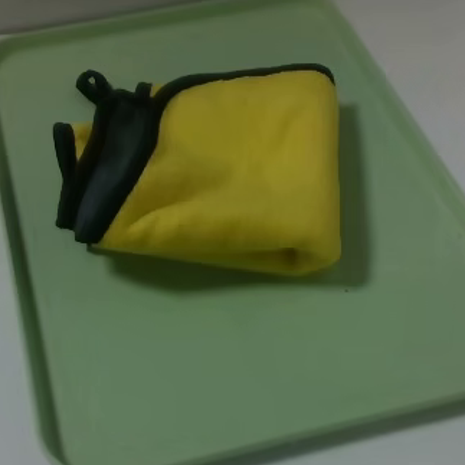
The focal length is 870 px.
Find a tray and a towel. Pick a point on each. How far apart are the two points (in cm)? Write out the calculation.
Tray: pixel (288, 376), depth ≈ 45.9 cm
Towel: pixel (223, 172), depth ≈ 50.3 cm
Gap across the image ≈ 11.9 cm
Depth gap = 50.3 - 45.9 = 4.4 cm
Distance = √(gap across the image² + depth gap²) = √(11.9² + 4.4²) = 12.7 cm
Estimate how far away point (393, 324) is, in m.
0.480
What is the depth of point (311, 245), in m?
0.472
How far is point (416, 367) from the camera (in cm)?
46.2
